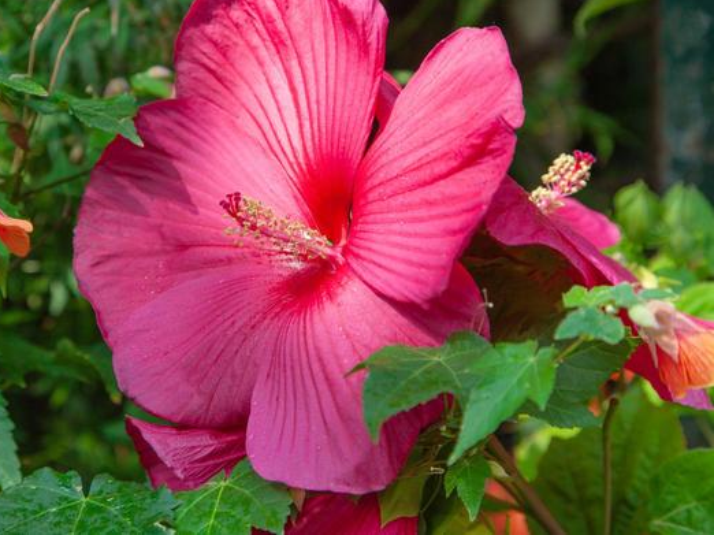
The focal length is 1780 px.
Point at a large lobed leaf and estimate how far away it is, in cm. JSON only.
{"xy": [463, 379], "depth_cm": 61.6}
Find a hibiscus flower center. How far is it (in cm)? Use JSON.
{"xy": [276, 231], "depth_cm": 70.5}
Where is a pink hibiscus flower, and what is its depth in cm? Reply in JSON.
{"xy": [292, 218], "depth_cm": 72.1}
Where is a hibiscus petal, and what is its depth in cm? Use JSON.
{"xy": [290, 67], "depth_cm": 71.7}
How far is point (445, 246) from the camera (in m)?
0.633
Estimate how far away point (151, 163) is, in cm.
73.3
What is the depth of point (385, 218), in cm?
66.9
